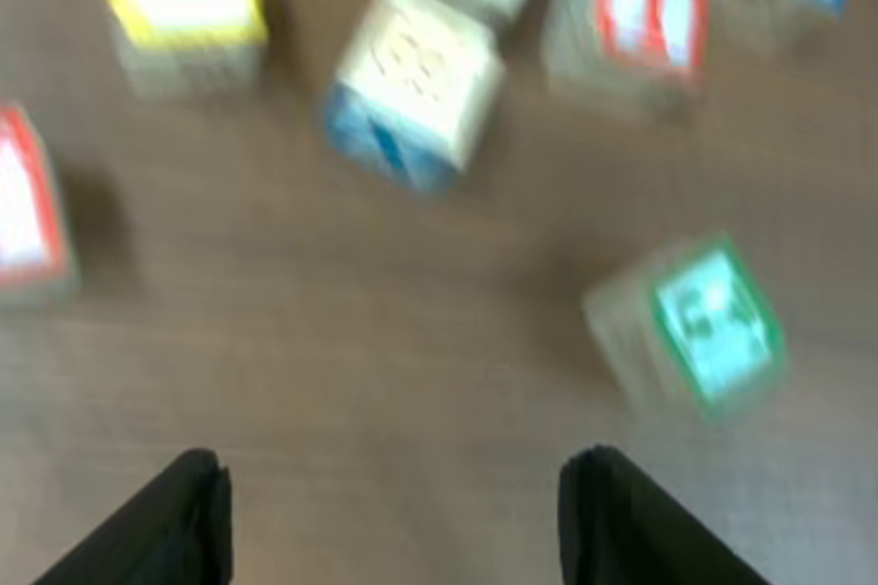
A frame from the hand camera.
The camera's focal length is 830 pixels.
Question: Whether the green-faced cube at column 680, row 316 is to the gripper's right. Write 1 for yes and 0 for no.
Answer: 1

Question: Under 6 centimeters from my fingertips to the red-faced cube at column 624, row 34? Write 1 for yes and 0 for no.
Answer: 0

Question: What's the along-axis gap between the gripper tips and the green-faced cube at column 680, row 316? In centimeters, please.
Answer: roughly 9.1 centimeters

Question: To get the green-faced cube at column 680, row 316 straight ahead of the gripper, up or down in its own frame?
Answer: down

